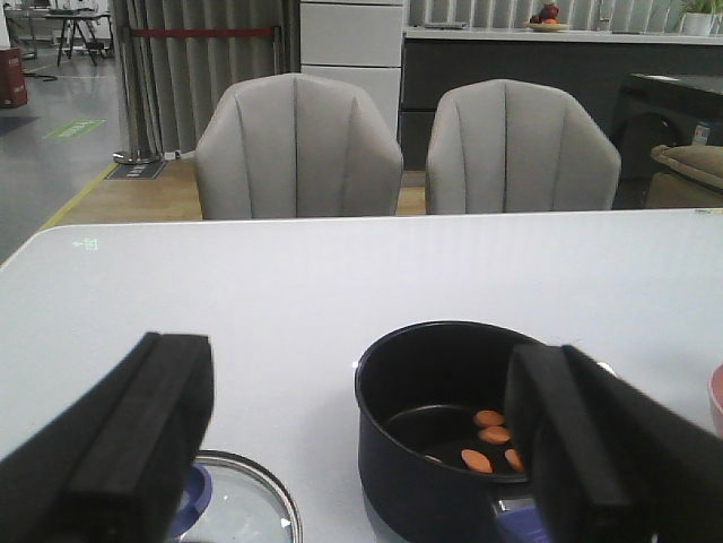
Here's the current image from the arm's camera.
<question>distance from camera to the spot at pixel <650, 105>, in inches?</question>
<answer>~83.2 inches</answer>
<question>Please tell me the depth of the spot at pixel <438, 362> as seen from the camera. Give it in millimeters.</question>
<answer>~483 millimeters</answer>
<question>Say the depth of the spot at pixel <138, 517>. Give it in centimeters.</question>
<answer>~7.4 centimeters</answer>
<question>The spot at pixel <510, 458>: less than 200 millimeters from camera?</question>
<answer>no</answer>
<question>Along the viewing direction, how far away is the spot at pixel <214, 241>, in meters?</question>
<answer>~0.825 meters</answer>
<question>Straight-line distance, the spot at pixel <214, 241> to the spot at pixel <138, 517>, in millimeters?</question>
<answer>~776 millimeters</answer>
